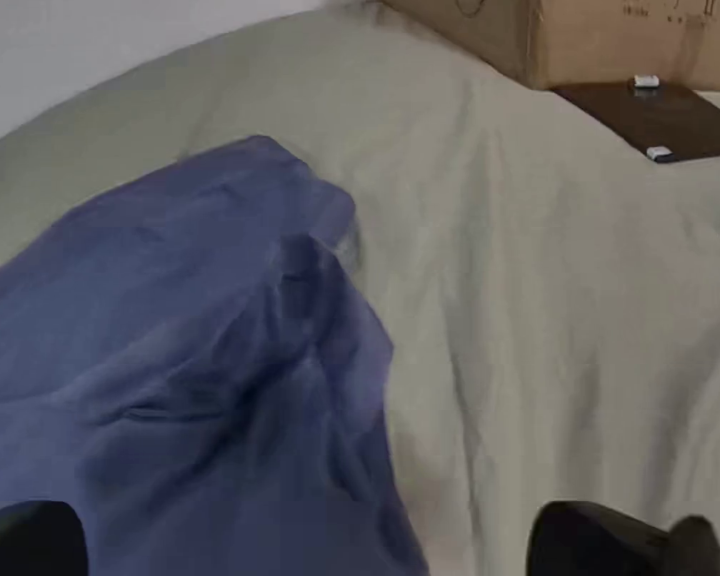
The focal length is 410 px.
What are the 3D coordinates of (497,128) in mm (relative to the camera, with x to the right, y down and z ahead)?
(130, -148, 350)

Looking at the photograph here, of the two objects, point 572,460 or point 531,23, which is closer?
point 572,460

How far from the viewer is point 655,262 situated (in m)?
0.233

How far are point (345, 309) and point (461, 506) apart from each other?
117 mm

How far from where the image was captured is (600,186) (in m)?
0.286

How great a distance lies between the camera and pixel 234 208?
10.97 inches

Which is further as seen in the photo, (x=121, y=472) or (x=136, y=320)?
(x=136, y=320)

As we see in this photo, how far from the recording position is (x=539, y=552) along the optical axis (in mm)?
83

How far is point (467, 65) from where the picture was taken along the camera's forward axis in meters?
0.459

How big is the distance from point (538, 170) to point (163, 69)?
694 mm

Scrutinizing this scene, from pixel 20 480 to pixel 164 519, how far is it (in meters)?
0.119

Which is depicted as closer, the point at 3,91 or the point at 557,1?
the point at 557,1

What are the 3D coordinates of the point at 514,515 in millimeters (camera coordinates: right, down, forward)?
(70, 96, 151)

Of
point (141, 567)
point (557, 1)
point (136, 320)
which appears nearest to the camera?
point (141, 567)

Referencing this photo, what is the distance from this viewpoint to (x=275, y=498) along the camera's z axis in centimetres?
17.4

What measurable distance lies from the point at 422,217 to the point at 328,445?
16.4 centimetres

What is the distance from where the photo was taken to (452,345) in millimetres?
210

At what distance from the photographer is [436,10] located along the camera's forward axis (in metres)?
0.552

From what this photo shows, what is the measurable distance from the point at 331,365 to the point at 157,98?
0.549 metres

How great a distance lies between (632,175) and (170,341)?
380mm

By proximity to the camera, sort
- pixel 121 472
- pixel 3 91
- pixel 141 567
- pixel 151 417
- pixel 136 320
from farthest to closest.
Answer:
pixel 3 91 > pixel 136 320 > pixel 151 417 > pixel 121 472 > pixel 141 567

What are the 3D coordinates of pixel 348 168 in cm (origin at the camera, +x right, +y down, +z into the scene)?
(-0.7, -9.7, 32.2)

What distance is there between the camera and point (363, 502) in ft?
0.552
